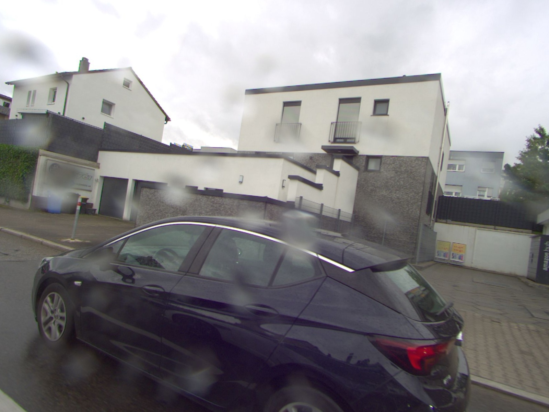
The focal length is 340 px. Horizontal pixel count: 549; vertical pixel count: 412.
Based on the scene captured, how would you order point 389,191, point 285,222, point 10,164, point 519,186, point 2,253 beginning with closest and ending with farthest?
point 2,253
point 285,222
point 389,191
point 10,164
point 519,186

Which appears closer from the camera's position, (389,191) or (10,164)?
(389,191)

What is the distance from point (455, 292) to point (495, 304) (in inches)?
43.9

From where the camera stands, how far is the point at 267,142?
19.5 metres

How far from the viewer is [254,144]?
20.0 m

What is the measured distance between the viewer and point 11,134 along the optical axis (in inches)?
746

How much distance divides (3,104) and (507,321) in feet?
180

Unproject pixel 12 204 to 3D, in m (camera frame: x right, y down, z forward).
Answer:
(-13.72, -0.06, 17.36)

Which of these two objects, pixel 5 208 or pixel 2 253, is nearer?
pixel 2 253

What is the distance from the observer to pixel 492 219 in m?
20.3

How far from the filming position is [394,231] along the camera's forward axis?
51.1 feet

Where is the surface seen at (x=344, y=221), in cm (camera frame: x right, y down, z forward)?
(320, 67, 1553)

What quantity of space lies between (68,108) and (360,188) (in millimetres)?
21684

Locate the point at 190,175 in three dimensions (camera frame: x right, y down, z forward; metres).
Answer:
(-3.85, -1.33, 15.46)

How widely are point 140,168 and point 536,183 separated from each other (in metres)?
27.3

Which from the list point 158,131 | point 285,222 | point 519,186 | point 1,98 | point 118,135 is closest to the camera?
point 285,222

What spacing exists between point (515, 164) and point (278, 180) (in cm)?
2326

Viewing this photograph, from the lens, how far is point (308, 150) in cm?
1817

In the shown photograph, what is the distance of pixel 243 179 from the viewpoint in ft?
45.5

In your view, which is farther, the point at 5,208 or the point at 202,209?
the point at 5,208

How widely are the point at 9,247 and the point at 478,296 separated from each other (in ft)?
39.6

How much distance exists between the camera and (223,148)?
5509 cm

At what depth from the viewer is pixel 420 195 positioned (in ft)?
50.0
